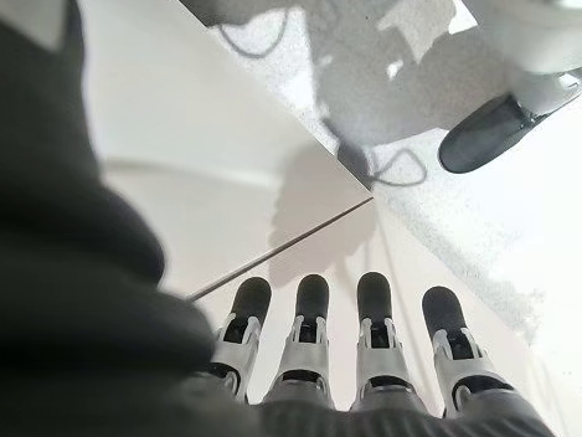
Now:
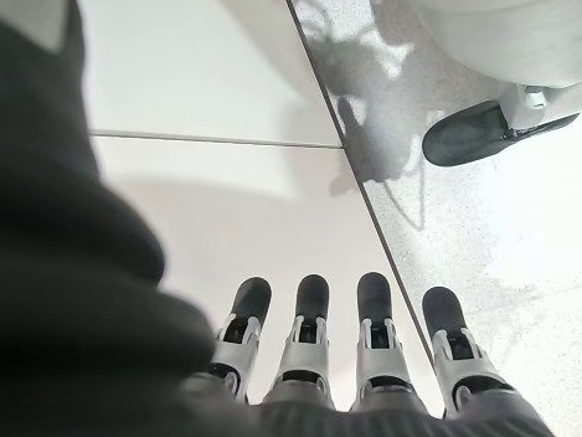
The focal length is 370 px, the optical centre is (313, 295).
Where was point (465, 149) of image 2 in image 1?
[484, 149]
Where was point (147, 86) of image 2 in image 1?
[236, 213]
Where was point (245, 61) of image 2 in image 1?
[278, 158]
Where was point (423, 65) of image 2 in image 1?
[414, 96]
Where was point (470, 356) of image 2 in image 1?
on the gripper
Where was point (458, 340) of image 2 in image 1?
on the gripper
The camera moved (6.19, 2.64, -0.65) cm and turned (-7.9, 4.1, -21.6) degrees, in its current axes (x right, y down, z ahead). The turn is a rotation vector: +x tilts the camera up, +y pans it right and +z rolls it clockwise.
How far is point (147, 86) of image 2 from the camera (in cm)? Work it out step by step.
Match in image 1: (236, 213)
Lens distortion: small
With the camera's turn undone = (236, 213) rotated by (7.9, -4.1, 21.6) degrees = (252, 127)
Disparity in x = 252 - 147 = 105 px
Pixels from centre = 252 - 313 = -61 px
Depth = (focal length × move right - pixels from centre × move ahead) / disparity = (370 × 6.19 - (-61) × (-0.65)) / 105 = (2290.3 - 39.65) / 105 = 2250.65 / 105 = 21.4 cm
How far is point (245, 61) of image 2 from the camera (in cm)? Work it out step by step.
Match in image 1: (278, 158)
Lens distortion: small
With the camera's turn undone = (278, 158) rotated by (7.9, -4.1, 21.6) degrees = (315, 88)
Disparity in x = 315 - 245 = 70 px
Pixels from centre = 315 - 313 = 2 px
Depth = (focal length × move right - pixels from centre × move ahead) / disparity = (370 × 6.19 - 2 × (-0.65)) / 70 = (2290.3 - (-1.3)) / 70 = 2291.6 / 70 = 32.7 cm
